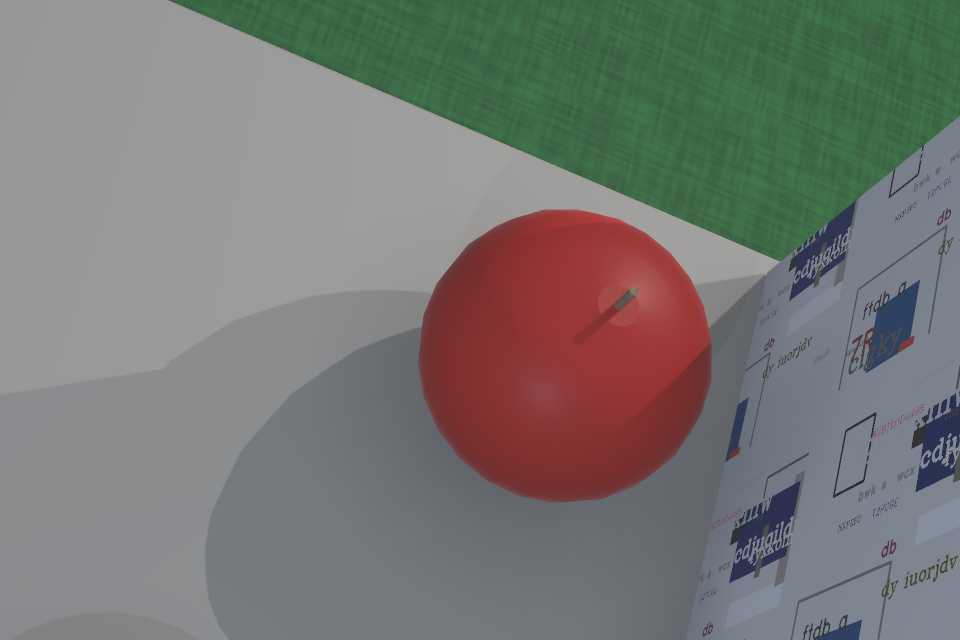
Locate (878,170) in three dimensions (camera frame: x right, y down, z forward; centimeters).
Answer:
(34.5, -12.9, 142.0)

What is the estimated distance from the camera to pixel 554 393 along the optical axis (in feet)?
1.416

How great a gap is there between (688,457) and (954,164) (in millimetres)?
128

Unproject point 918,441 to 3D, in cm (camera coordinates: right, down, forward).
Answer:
(10.8, 3.0, 40.3)

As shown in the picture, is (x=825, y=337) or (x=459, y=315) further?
(x=825, y=337)

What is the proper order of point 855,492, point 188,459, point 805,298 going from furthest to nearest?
point 805,298
point 188,459
point 855,492

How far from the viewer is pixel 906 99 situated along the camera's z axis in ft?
4.794

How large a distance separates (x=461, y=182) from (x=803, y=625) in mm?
184

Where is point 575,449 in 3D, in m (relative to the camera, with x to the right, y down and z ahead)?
(0.025, 0.035, 0.438)

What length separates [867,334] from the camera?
0.456 metres

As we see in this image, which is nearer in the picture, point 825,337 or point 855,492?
point 855,492

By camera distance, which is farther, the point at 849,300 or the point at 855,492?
the point at 849,300

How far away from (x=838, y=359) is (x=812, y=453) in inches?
1.14

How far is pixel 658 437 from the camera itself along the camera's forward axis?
1.460 ft

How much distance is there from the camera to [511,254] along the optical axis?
0.446m

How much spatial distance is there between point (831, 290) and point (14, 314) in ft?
0.784

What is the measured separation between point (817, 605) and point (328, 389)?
6.14 inches

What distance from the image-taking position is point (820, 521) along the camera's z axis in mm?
437

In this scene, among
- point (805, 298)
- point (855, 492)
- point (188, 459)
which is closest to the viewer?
point (855, 492)

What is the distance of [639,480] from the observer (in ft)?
1.508

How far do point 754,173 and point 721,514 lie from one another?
901mm

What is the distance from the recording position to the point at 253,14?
127.0 centimetres

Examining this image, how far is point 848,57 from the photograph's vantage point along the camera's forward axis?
1457 mm
